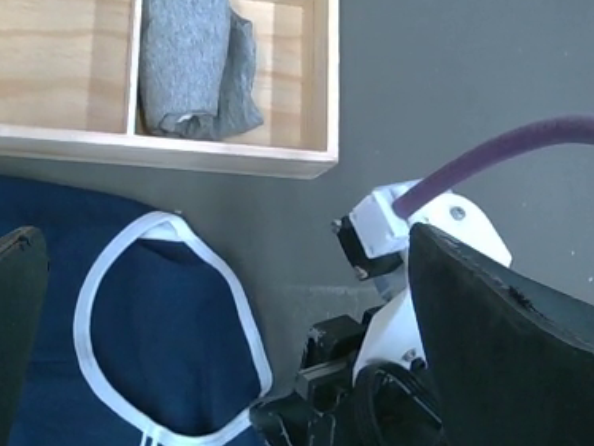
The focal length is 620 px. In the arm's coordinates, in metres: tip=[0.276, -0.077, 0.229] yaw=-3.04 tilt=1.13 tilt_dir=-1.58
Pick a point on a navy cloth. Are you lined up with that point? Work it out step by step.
Navy cloth: at (172, 349)
Where the gripper would land if lowered straight down: (149, 284)
Gap right in the picture ~ 0.014 m
Gap up in the picture ~ -0.035 m
Picture right, in the arm's axes = (cos(yaw), sin(yaw)) = (cos(-3.04), sin(-3.04)) = (-0.995, -0.101)
Picture up, in the arm's axes = (-sin(yaw), cos(yaw)) = (0.101, -0.995)
Move = gap right * picture right + gap up * picture up = 0.014 * (-0.995, -0.101) + (-0.035) * (0.101, -0.995) = (-0.017, 0.033) m
Goal = tip + move = (0.276, -0.077) + (-0.017, 0.033) = (0.259, -0.044) m
Length of the move = sqrt((-0.017)**2 + 0.033**2) = 0.037 m
Lined up (within 0.02 m)? 0.037 >= 0.02, so no
